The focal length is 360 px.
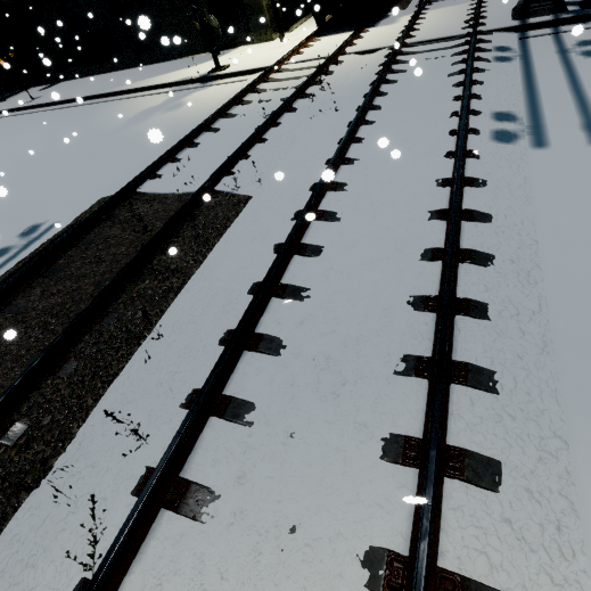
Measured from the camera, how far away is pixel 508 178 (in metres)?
5.18

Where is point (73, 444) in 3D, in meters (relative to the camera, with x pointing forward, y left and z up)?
(3.94, 2.29, -1.53)

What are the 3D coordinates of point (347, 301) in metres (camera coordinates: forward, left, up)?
(4.19, -0.61, -0.06)

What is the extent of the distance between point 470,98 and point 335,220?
446 cm

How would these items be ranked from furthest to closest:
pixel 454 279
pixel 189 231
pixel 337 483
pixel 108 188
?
pixel 108 188 > pixel 189 231 > pixel 454 279 > pixel 337 483

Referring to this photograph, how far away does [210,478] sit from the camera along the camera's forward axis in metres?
3.19

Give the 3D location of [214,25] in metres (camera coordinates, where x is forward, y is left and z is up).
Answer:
(13.16, 2.98, 10.01)

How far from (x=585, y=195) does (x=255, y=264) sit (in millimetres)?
4539

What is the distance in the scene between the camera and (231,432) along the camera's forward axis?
11.2ft

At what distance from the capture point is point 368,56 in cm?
1122

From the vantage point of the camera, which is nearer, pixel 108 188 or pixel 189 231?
pixel 189 231

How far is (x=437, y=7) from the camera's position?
1327 centimetres

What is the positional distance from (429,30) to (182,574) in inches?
572

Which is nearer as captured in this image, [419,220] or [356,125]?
[419,220]

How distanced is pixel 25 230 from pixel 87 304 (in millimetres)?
4322

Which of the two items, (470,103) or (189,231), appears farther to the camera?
(470,103)

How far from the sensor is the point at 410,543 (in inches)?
97.8

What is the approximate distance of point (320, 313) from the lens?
418 centimetres

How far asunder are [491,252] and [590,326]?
1.25m

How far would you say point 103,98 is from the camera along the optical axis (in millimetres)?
16528

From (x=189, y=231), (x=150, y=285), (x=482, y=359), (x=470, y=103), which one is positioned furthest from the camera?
(x=470, y=103)

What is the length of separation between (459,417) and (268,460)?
1.64m

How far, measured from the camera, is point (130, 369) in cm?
444
